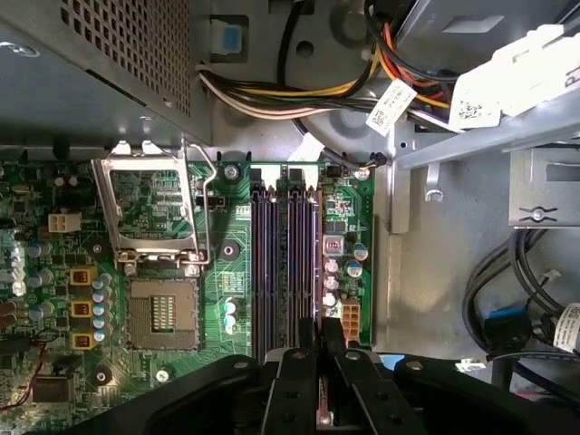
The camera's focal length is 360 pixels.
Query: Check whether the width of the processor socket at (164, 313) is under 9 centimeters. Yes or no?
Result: yes
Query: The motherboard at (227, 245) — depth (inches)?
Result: Close to 7.9 inches.
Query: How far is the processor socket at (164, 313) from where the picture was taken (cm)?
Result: Looks like 20.3 centimeters.
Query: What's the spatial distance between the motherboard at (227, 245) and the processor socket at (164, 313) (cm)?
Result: About 5.3 centimeters.
